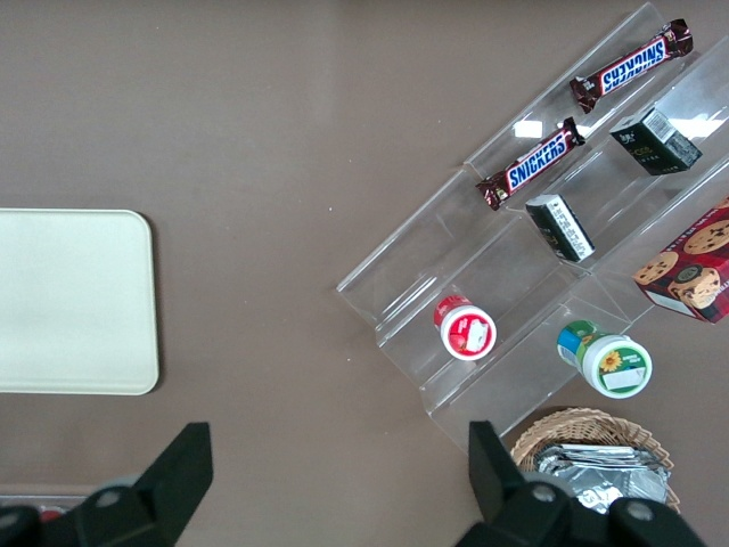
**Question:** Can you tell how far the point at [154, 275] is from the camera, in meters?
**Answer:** 0.614 meters.

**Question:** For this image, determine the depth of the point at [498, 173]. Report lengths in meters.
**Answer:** That's 0.531 meters.

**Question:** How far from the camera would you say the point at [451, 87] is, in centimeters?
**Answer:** I'd estimate 57.2 centimeters.

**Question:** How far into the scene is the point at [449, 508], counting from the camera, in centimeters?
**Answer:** 65.6 centimeters from the camera.

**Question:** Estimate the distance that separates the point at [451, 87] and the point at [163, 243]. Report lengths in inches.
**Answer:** Roughly 16.9 inches in a straight line.

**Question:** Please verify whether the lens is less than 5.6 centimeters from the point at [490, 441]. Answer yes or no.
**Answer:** no

